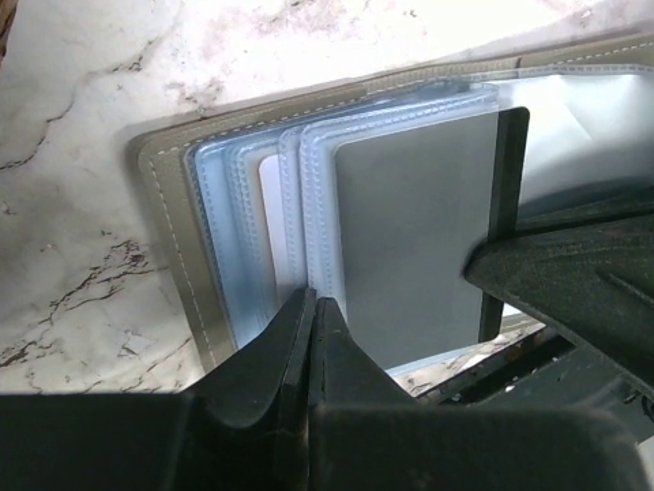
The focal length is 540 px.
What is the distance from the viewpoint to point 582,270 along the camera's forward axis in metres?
0.147

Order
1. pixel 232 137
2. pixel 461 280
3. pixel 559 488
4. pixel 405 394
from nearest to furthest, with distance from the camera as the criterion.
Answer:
pixel 559 488
pixel 405 394
pixel 232 137
pixel 461 280

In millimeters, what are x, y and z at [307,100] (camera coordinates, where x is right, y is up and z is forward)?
(-5, 36, 133)

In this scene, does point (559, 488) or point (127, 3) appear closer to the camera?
point (559, 488)

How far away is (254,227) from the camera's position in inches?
5.31

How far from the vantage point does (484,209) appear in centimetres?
15.2

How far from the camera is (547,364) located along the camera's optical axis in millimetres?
247

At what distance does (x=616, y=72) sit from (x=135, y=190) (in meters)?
0.131

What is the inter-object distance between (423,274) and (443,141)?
4.3 cm

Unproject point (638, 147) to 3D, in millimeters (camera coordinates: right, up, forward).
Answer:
(93, 29, 157)

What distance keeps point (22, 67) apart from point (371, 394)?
94 mm

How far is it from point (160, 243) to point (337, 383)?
7.4cm

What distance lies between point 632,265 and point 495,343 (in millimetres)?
85

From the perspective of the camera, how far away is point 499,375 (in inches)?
9.50

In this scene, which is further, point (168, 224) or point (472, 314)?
point (472, 314)

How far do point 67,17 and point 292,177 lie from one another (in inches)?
2.24

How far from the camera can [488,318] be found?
0.178 m

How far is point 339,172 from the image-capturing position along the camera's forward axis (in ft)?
0.427

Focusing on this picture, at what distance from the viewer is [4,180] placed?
0.384 ft

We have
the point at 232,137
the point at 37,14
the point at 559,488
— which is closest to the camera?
the point at 559,488

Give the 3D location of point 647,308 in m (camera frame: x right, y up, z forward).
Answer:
(0.089, -0.018, 0.146)

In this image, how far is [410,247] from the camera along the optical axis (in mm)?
152

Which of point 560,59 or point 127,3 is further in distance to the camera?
point 560,59
